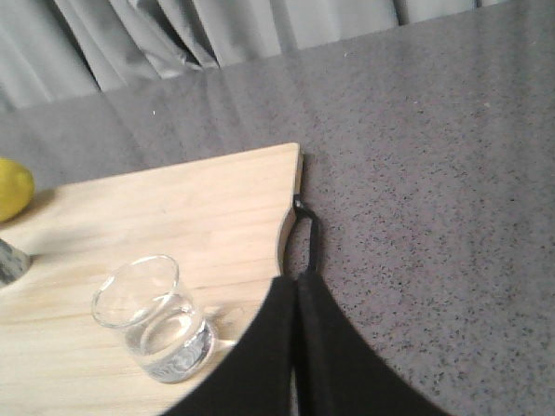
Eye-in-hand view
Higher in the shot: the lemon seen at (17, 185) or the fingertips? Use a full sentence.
The lemon seen at (17, 185) is higher in the shot.
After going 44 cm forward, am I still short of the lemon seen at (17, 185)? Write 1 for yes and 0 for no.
0
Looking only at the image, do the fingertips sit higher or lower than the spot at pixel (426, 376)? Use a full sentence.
The fingertips are higher in the image.
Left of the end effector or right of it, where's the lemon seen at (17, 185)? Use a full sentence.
In this image, the lemon seen at (17, 185) sits on the gripper's left.
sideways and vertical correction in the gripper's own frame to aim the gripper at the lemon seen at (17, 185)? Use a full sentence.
The sideways and vertical offset from the gripper's axis to the lemon seen at (17, 185) is 27.6 cm to the left and 9.1 cm down.
